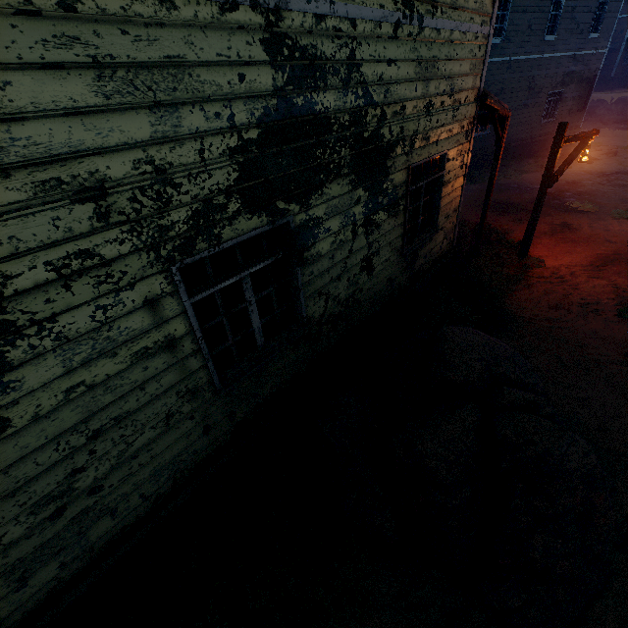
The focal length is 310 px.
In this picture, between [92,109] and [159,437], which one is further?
[159,437]

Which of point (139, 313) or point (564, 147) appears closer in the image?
point (139, 313)

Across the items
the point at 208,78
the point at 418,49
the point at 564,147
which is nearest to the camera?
the point at 208,78

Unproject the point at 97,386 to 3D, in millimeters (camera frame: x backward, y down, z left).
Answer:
(-2441, 561, 1682)

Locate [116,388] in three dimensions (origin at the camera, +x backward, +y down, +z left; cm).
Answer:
(-255, 60, 160)

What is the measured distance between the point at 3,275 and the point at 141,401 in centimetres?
139

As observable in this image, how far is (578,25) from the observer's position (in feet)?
55.1

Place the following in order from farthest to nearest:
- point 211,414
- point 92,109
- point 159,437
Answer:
point 211,414 → point 159,437 → point 92,109

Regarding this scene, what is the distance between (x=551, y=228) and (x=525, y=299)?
5099 millimetres

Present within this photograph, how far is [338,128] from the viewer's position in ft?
11.4

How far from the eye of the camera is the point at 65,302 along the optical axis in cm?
209

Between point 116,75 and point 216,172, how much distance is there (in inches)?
32.6

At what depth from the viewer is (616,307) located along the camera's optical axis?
691cm

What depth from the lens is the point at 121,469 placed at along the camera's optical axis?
283cm

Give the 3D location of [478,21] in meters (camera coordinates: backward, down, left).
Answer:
(-5.04, -4.70, -2.64)

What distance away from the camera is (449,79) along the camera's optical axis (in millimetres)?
4988

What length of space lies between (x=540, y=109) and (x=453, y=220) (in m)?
18.0

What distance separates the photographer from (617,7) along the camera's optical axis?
17.5 metres

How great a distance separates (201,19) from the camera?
2146 mm

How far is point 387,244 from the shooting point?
5211 mm

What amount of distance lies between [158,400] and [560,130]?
9.65 metres

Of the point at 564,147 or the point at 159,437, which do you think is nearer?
the point at 159,437

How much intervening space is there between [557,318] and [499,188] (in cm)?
1063
